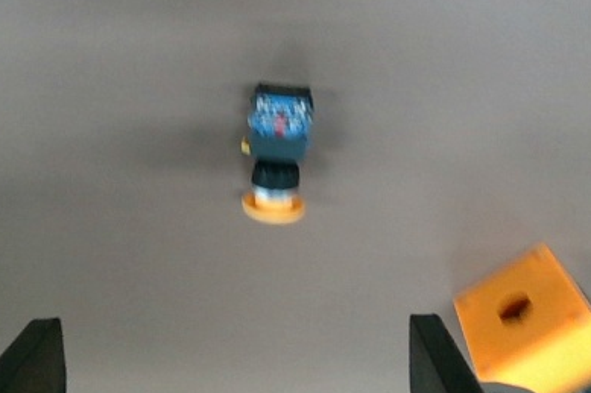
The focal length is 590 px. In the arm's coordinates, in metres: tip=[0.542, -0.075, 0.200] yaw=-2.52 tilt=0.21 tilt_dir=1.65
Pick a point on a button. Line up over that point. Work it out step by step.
Button: pixel (277, 154)
Where the gripper would land: (287, 126)
Error right in the image ≈ -0.006 m
Error up in the image ≈ -0.018 m
Image right, in the arm's axes = (cos(yaw), sin(yaw)) = (cos(-2.52), sin(-2.52)) = (-0.813, -0.582)
Image up, in the arm's axes = (-sin(yaw), cos(yaw)) = (0.582, -0.813)
Move = error right × image right + error up × image up = -0.006 × (-0.813, -0.582) + (-0.018) × (0.582, -0.813) = (-0.006, 0.018) m
Goal = tip + move = (0.542, -0.075) + (-0.006, 0.018) = (0.536, -0.057) m
Distance to move = √((-0.006)² + 0.018²) = 0.019 m
Lined up before moving (within 0.02 m)? 0.019 < 0.02, so yes
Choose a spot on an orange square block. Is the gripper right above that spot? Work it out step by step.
Orange square block: pixel (537, 323)
Where the gripper would land: (287, 126)
Error right in the image ≈ 0.142 m
Error up in the image ≈ -0.104 m
Image right, in the arm's axes = (cos(yaw), sin(yaw)) = (cos(-2.52), sin(-2.52)) = (-0.813, -0.582)
Image up, in the arm's axes = (-sin(yaw), cos(yaw)) = (0.582, -0.813)
Move = error right × image right + error up × image up = 0.142 × (-0.813, -0.582) + (-0.104) × (0.582, -0.813) = (-0.176, 0.002) m
Goal = tip + move = (0.542, -0.075) + (-0.176, 0.002) = (0.366, -0.073) m
Distance to move = √((-0.176)² + 0.002²) = 0.176 m
Lined up (within 0.02 m)? 0.176 ≥ 0.02, so no
